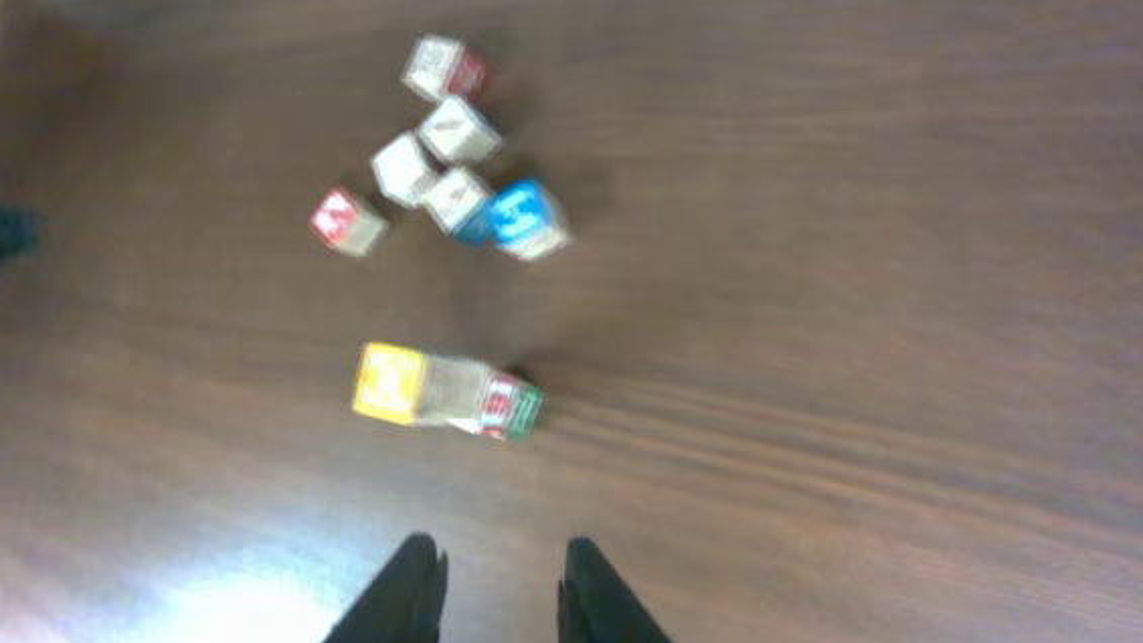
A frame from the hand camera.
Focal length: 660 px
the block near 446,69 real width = 1.6 inches
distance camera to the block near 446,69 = 16.3 inches
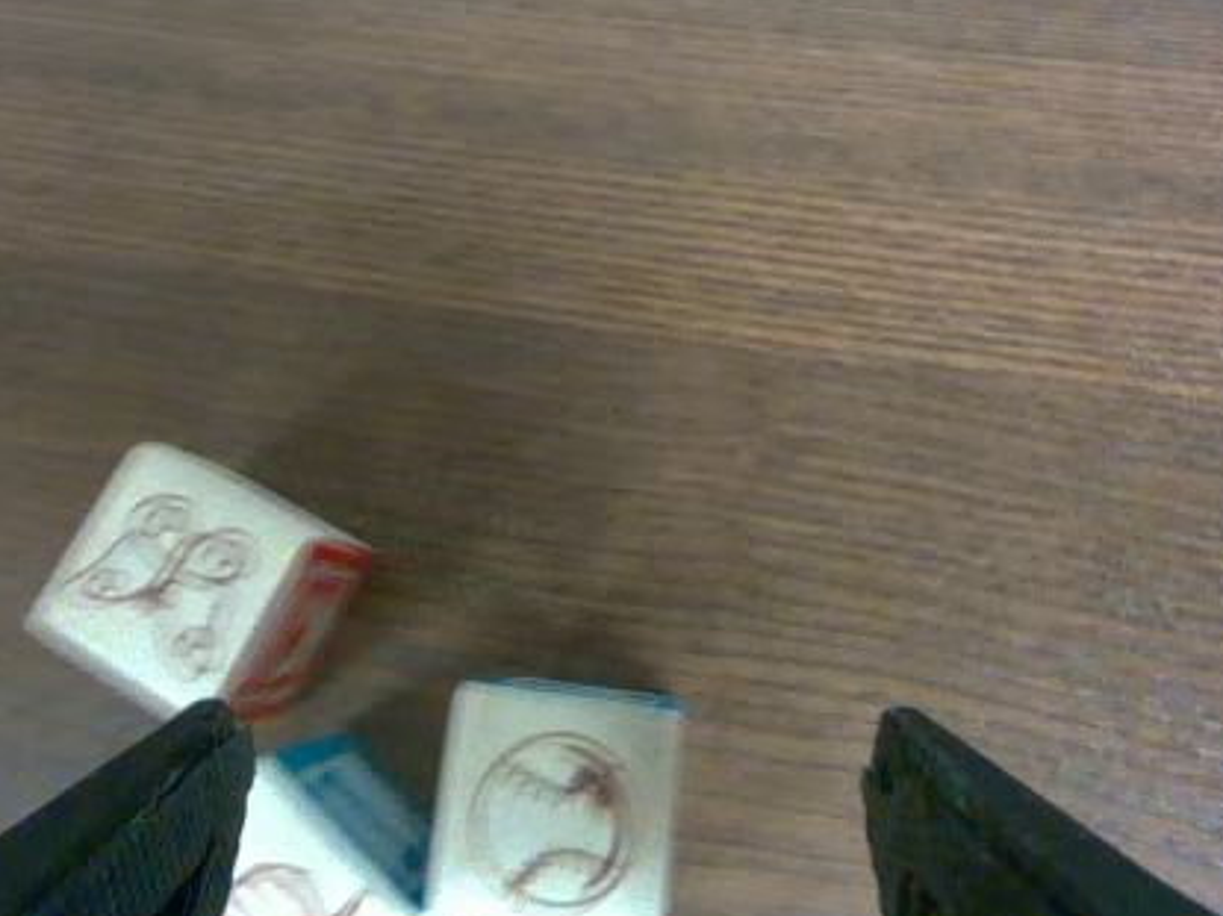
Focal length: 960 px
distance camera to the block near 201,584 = 5.2 inches
